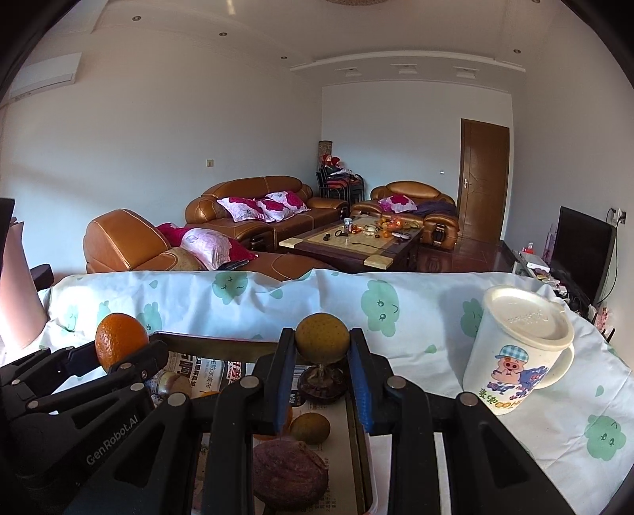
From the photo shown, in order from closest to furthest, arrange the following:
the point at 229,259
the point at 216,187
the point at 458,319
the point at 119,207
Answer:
the point at 458,319
the point at 229,259
the point at 119,207
the point at 216,187

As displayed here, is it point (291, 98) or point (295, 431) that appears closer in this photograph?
point (295, 431)

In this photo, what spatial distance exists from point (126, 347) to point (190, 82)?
3.096m

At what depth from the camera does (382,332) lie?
25.2 cm

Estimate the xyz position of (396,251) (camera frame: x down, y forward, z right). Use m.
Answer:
(-0.142, 1.565, 0.509)

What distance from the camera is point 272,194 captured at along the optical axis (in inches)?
114.82

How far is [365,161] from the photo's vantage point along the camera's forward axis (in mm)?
4023

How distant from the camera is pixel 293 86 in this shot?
3.201m

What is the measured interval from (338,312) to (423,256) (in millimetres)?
2933

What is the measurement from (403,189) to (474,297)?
374.6 centimetres

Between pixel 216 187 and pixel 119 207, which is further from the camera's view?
pixel 216 187

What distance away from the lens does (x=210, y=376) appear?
20.7cm

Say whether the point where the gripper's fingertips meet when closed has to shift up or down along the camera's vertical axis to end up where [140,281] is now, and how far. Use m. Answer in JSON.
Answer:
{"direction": "up", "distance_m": 0.025}

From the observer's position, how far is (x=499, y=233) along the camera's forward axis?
3363 millimetres

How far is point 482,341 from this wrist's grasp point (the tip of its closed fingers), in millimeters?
145

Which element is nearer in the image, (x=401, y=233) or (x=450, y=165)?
(x=401, y=233)

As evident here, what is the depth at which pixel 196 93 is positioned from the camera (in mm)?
1945

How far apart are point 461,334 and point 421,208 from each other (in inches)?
131.71

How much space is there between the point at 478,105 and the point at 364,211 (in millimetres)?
2911

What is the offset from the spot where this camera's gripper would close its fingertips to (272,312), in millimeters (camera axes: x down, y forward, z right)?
(4, 119, -50)

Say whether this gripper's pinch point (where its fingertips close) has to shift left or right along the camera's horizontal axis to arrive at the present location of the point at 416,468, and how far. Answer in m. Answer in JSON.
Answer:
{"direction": "right", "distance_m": 0.022}

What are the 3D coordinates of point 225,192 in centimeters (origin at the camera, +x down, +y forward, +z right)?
(-90.0, 248.4, -105.8)

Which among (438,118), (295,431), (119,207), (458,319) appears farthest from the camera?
(438,118)

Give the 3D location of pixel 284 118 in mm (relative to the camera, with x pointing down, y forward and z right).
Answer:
(-2451, 3282, -561)

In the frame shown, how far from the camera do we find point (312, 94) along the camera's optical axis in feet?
12.013

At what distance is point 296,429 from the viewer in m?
0.148

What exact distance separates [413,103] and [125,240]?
447.2 cm
